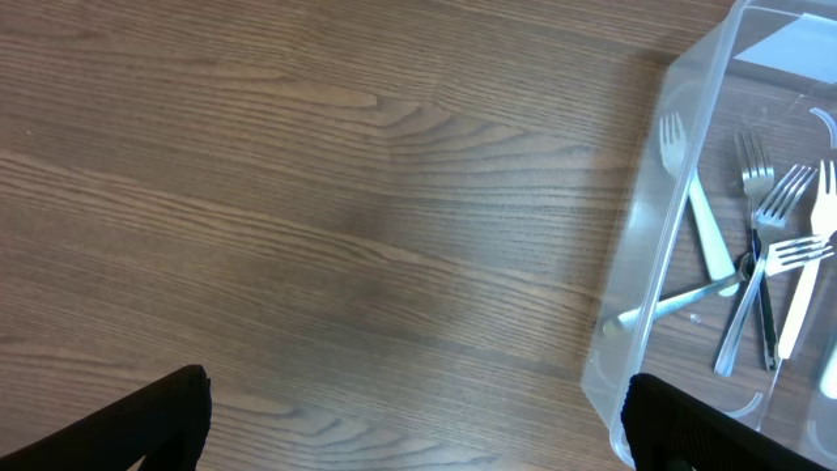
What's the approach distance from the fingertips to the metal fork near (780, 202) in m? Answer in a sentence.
Measured along the approach axis, the fingertips are short of the metal fork near (780, 202) by 0.266 metres.

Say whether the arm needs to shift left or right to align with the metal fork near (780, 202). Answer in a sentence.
The side of the gripper that the metal fork near (780, 202) is on is the right.

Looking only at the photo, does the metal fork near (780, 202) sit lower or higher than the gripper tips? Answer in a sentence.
In the photo, the metal fork near (780, 202) appears higher than the gripper tips.

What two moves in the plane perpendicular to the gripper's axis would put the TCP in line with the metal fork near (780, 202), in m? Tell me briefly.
You'd move 0.309 metres right and 0.060 metres down.

